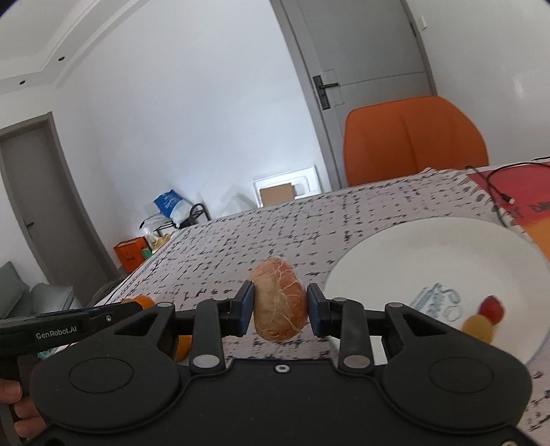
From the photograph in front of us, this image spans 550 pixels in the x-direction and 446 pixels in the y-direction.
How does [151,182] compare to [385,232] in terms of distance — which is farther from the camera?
[151,182]

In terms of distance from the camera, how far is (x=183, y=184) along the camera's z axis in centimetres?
199.2

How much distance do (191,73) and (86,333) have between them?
1943 millimetres

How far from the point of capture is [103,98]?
5.633 feet

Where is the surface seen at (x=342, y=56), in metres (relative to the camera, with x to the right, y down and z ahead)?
(0.384, -1.089, 1.345)

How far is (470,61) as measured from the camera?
0.754 metres

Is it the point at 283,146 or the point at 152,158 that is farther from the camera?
the point at 152,158

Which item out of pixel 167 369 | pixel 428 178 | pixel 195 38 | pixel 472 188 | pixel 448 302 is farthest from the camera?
pixel 195 38

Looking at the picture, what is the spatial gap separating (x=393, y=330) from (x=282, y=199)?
1.751 metres

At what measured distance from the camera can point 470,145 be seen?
590 millimetres

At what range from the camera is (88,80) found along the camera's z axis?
64.72 inches

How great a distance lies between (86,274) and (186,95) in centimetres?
206.5

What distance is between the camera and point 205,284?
0.347 metres

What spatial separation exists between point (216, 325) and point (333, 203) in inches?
16.70

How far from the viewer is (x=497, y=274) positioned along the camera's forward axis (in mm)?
173

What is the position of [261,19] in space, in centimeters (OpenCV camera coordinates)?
(-14.1, -140.2, 130.5)

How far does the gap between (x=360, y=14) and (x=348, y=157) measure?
52.33 inches

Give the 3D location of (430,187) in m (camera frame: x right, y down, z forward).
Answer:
(0.260, -0.069, 0.393)

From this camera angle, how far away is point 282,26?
1310 mm

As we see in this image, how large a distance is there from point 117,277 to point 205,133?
187.9cm

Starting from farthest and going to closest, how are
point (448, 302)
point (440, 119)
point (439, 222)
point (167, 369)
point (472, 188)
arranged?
point (440, 119) → point (472, 188) → point (439, 222) → point (448, 302) → point (167, 369)

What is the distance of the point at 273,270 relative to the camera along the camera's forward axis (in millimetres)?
140

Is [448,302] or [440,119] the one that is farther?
[440,119]
